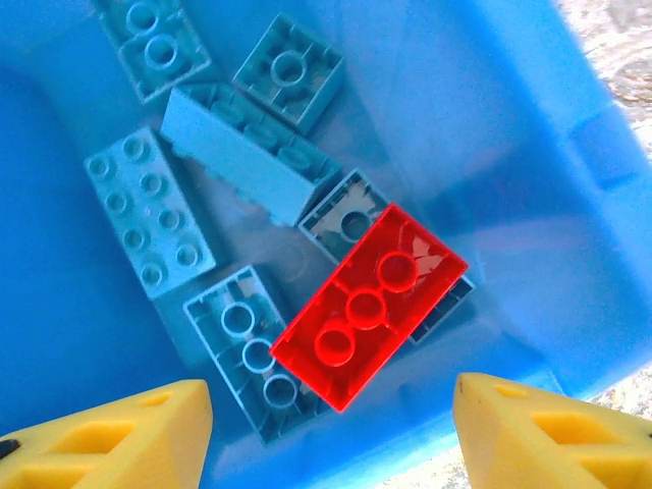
> lateral delta fingertips to the red studded plastic brick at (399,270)
Measure in cm. Round it. Digits only. Count left as positive.
-2
> wrist cam says up or down from the gripper's centerline for the light blue lego at (292,73)?
up
> How far forward until the jaws are level with the red studded plastic brick, in cm? Round it. Digits only.
4
> Ignoring left-right and up-down, how far ahead of the fingers along the gripper's pointing direction is the light blue lego at (292,73), in cm? Round it. Digits only.
10
